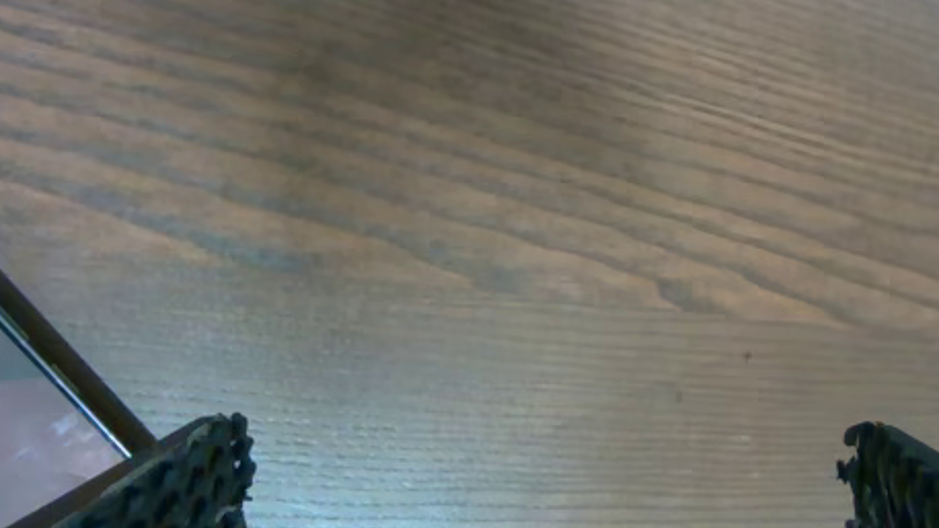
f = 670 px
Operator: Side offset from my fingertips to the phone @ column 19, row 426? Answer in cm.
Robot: left: 15.9 cm
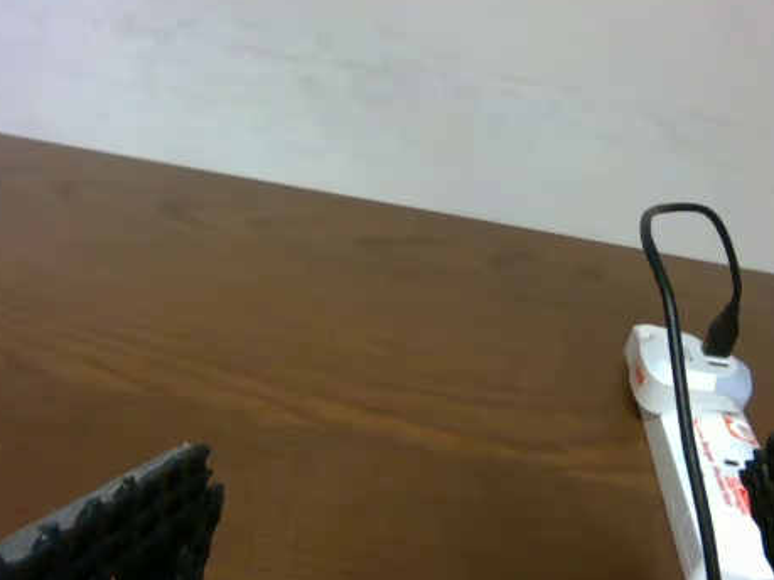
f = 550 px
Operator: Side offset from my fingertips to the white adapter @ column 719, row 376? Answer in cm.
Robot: right: 15.0 cm
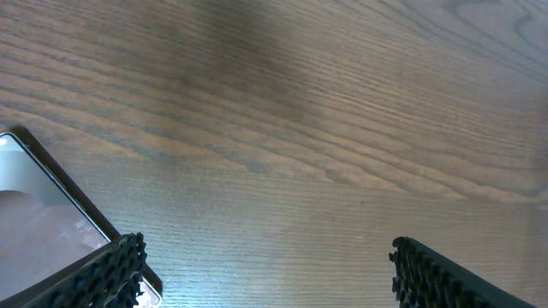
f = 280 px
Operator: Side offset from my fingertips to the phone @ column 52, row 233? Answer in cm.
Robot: left: 15.6 cm
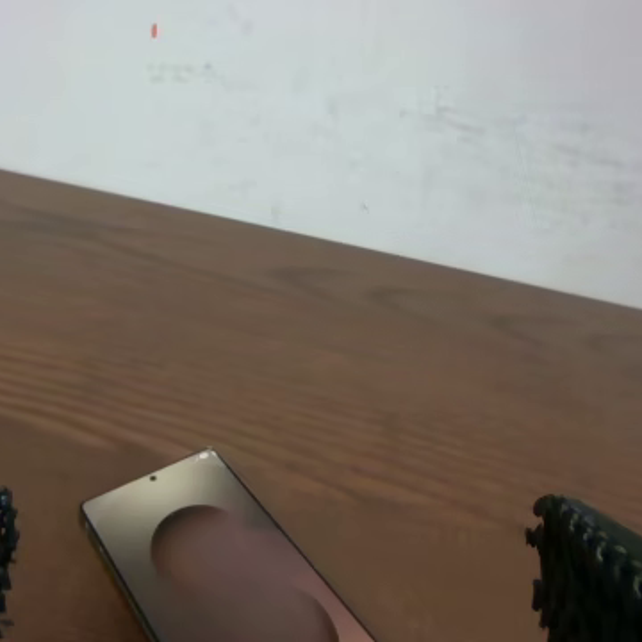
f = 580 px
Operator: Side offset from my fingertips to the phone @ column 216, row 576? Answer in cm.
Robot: left: 3.2 cm
